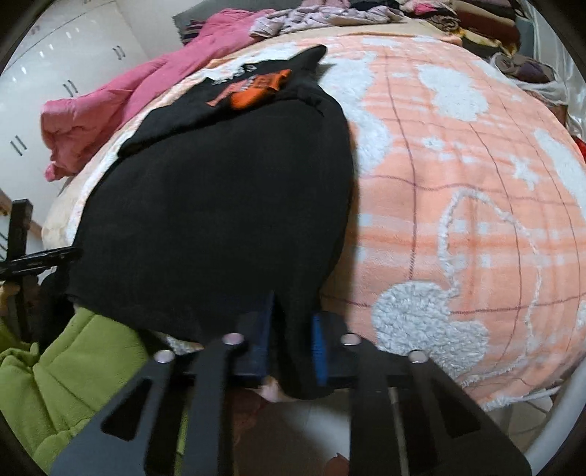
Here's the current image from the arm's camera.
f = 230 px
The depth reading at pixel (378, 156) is 14 cm.
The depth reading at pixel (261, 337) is 8 cm.
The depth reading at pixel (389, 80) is 19 cm.
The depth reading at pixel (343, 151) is 13 cm.
